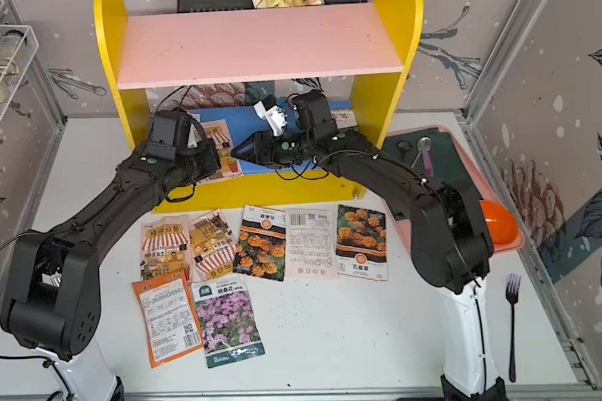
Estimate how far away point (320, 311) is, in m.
0.88
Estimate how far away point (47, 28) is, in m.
1.07
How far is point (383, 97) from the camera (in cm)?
79.9
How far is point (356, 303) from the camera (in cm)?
89.3
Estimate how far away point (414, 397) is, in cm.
76.5
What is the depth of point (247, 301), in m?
0.88
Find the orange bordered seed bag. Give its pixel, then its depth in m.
(172, 328), 0.852 m
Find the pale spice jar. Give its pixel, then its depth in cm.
(8, 51), 87.2 cm
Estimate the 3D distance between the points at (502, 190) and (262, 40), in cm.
78.0
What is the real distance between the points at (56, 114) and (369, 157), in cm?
92.9
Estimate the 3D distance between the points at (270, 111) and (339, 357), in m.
0.50
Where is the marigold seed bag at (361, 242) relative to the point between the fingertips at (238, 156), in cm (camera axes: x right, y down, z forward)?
27.8, 19.5, 4.5
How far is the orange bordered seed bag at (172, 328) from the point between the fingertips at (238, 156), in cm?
37.1
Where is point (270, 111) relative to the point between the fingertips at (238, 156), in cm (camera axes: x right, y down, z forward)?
6.7, -9.3, -3.7
